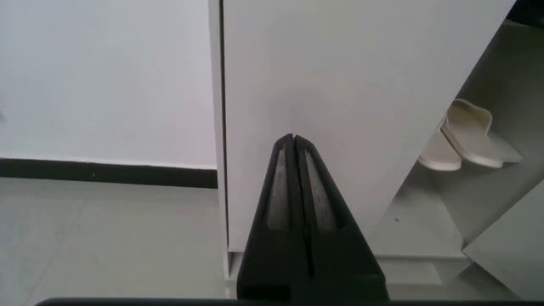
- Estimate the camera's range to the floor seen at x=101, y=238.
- 62.3 cm
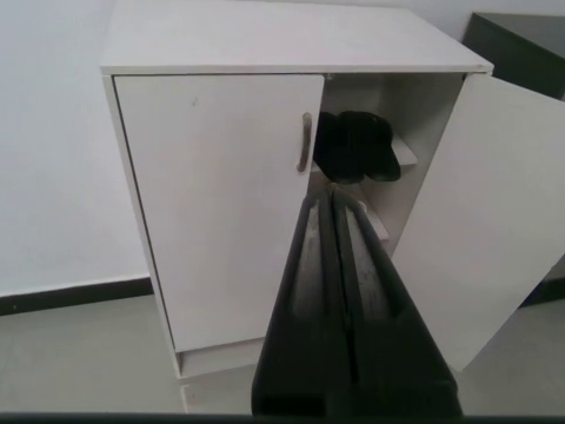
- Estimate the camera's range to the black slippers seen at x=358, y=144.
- 67.3 cm
